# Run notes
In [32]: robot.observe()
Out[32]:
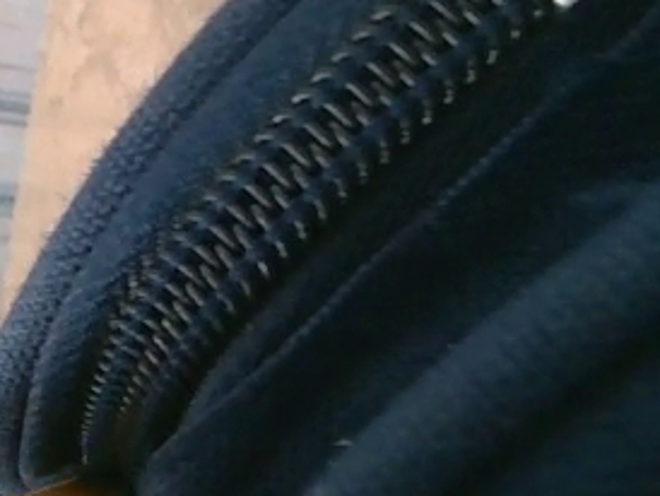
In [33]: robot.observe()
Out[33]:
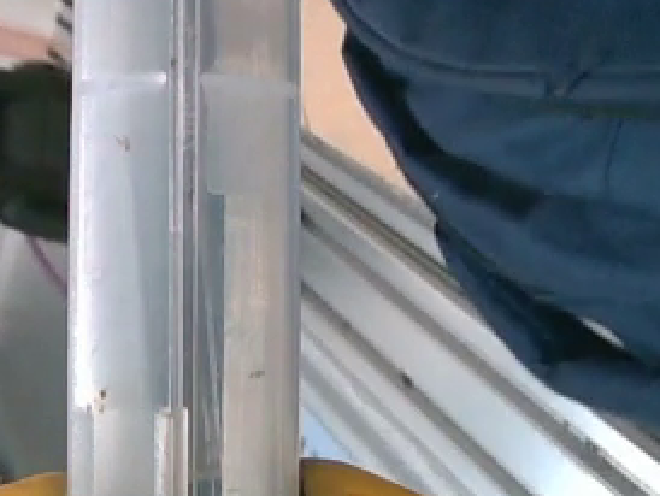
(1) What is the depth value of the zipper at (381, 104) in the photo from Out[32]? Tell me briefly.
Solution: It's 67 mm away.
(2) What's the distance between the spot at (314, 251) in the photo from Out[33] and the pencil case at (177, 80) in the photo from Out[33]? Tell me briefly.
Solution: About 407 mm apart.
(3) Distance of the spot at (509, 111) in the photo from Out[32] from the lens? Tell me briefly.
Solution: Estimated at 68 mm.
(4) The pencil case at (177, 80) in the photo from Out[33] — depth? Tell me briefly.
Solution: Depth: 79 mm.
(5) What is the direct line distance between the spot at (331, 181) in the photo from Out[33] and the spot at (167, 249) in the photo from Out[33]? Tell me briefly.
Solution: I'd say 404 mm.
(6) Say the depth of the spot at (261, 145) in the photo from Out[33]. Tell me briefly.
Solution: Maybe 82 mm.
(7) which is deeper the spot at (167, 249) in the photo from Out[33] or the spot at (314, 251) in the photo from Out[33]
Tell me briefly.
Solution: Probably the spot at (314, 251) in the photo from Out[33].
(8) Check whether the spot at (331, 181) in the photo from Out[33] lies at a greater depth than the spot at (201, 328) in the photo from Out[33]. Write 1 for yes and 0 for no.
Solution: 1
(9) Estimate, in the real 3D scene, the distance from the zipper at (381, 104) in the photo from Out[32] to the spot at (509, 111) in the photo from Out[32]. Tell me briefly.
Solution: approx 9 mm
